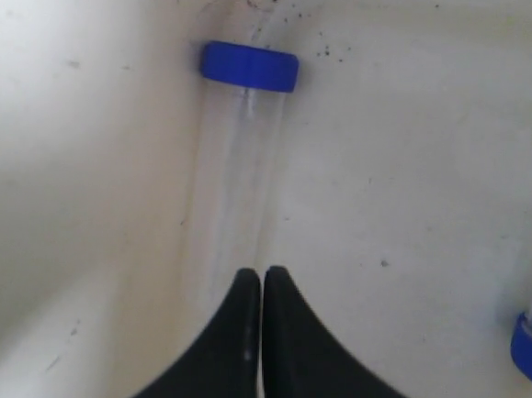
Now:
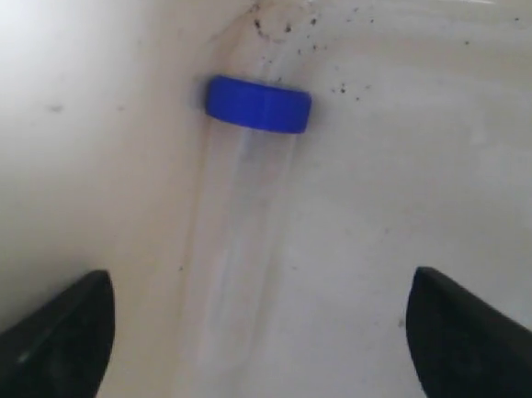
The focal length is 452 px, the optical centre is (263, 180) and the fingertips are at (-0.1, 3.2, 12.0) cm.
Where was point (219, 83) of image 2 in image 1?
[213, 48]
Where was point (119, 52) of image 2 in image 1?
[125, 15]
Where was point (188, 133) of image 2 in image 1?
[187, 94]
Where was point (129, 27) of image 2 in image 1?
out of view
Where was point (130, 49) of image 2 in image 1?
[134, 12]
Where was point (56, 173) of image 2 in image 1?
[76, 124]
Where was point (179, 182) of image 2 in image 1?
[180, 139]
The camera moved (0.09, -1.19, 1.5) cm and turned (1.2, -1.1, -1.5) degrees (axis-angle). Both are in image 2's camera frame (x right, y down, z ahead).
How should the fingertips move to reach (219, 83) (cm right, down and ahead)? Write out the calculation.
Match in image 1: (213, 48)
Lens distortion: small
Without the rotation = (213, 48) rotated by (-1.2, 1.1, 1.5) degrees = (225, 57)
Disparity in y = 57 - 83 = -26 px
Pixels from centre = 57 - 180 = -123 px
Depth = (focal length × move down - pixels from centre × move ahead) / disparity = (452 × (-1.19) - (-123) × 1.5) / (-26) = (-537.88 - (-184.5)) / (-26) = -353.38 / (-26) = 13.6 cm
Right of the camera = (x - centre x) × depth / focal length = (219 - 263) × 13.6 / 452 = -1.3 cm
Down from the camera = (y - centre y) × depth / focal length = (83 - 180) × 13.6 / 452 = -2.9 cm
From the fingertips = (right, down, depth) - fingertips = (-1.3, -2.9, 13.6) - (-0.1, 3.2, 12.0) = (-1.2, -6.1, 1.6) cm
Would closing now pinch that exact spot? no
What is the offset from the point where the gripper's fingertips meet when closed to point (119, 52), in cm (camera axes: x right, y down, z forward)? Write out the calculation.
Match in image 1: (125, 15)
Lens distortion: small
Without the rotation = (125, 15) rotated by (-1.2, 1.1, 1.5) degrees = (140, 23)
Disparity in y = 23 - 52 = -29 px
Pixels from centre = 23 - 180 = -157 px
Depth = (focal length × move down - pixels from centre × move ahead) / disparity = (452 × (-1.19) - (-157) × 1.5) / (-29) = (-537.88 - (-235.5)) / (-29) = -302.38 / (-29) = 10.4 cm
Right of the camera = (x - centre x) × depth / focal length = (119 - 263) × 10.4 / 452 = -3.3 cm
Down from the camera = (y - centre y) × depth / focal length = (52 - 180) × 10.4 / 452 = -2.9 cm
From the fingertips = (right, down, depth) - fingertips = (-3.3, -2.9, 10.4) - (-0.1, 3.2, 12.0) = (-3.2, -6.1, -1.6) cm
Would closing now pinch that exact spot? no
